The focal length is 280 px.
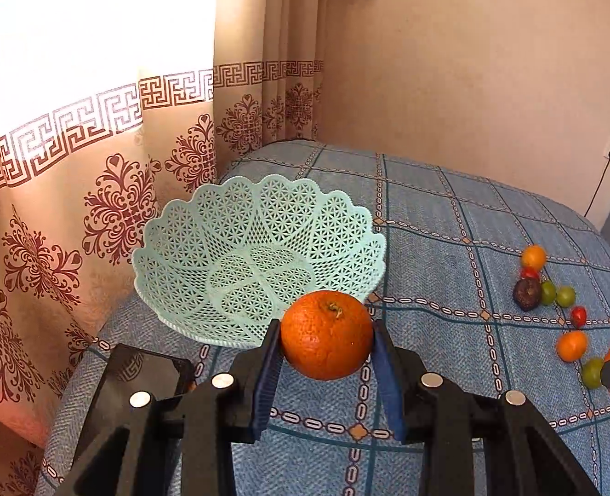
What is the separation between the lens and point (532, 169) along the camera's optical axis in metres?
0.95

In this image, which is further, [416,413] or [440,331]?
[440,331]

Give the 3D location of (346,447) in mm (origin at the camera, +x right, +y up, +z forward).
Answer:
(25, -132, 152)

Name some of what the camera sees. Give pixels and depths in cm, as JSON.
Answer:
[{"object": "black phone", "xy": [137, 380], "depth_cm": 17.1}, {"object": "mint lattice basket", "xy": [218, 231], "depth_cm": 29.8}]

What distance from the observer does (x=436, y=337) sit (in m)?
0.22

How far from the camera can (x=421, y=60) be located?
866 millimetres

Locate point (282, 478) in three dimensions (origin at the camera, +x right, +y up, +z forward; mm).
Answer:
(-17, -142, 133)

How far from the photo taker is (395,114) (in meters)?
1.03

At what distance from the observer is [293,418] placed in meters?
0.17

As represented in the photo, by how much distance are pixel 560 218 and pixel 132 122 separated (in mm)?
736

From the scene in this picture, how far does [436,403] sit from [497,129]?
1.29 metres

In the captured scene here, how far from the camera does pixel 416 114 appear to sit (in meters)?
1.01

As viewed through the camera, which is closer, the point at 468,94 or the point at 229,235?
the point at 229,235

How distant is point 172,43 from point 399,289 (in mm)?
429

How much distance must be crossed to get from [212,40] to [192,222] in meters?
0.28

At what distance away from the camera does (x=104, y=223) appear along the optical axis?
0.829 feet

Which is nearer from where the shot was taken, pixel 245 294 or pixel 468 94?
pixel 245 294

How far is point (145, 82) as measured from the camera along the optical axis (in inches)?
12.05
